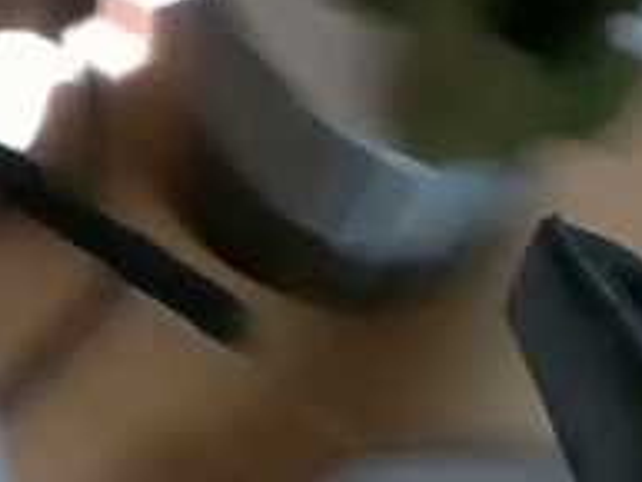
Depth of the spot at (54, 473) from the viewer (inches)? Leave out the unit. 36.2
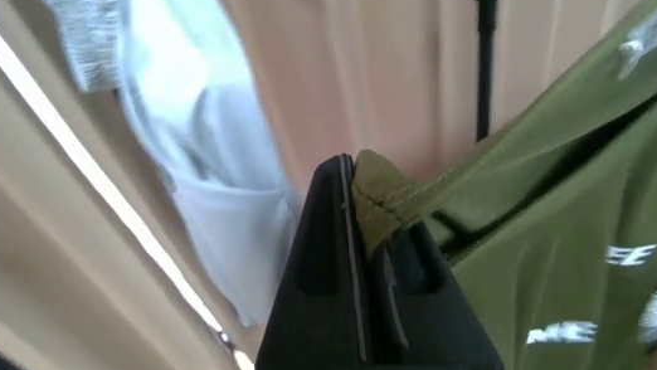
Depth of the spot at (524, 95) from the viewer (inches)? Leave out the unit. 37.9
